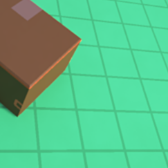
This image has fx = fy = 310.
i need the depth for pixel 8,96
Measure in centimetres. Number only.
18.7

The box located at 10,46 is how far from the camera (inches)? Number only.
7.0

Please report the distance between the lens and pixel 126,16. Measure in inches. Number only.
11.5

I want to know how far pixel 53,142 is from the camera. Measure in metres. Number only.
0.197

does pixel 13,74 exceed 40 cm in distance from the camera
no

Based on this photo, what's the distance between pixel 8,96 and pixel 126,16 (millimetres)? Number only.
151

